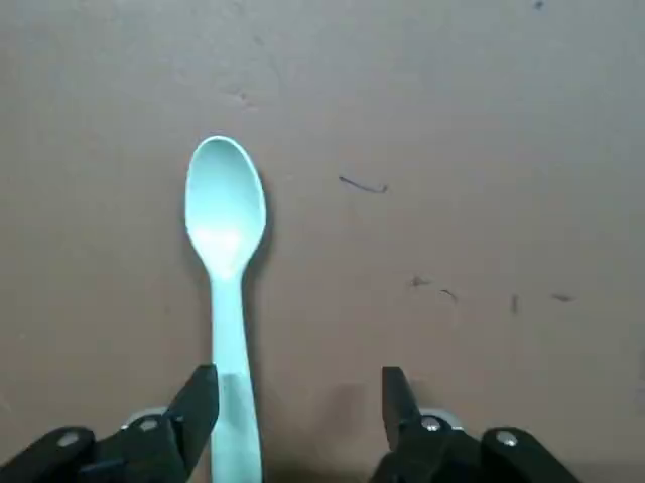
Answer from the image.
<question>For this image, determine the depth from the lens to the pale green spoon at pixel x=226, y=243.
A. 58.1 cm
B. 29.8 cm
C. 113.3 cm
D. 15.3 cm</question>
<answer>D</answer>
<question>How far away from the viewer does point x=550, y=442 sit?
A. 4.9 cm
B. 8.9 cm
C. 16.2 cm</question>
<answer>C</answer>
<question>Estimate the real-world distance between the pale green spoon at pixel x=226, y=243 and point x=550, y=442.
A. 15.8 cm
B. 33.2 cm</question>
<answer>A</answer>
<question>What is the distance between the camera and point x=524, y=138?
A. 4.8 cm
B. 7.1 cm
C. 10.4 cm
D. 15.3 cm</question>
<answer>D</answer>
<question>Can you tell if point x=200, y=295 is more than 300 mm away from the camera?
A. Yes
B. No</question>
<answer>B</answer>
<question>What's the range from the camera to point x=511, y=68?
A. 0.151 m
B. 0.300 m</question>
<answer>A</answer>
